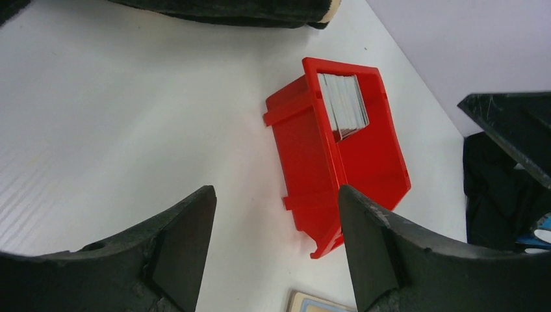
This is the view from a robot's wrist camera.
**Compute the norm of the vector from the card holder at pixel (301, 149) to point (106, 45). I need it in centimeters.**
They're about 18.1 centimeters apart.

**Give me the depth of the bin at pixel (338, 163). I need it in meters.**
Estimated at 0.235 meters.

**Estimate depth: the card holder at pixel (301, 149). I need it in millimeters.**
The camera is 265 millimeters from the card holder at pixel (301, 149).

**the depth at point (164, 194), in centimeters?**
I'd say 22.0 centimeters.

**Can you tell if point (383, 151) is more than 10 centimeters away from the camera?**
Yes.

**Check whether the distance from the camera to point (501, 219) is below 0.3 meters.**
No.

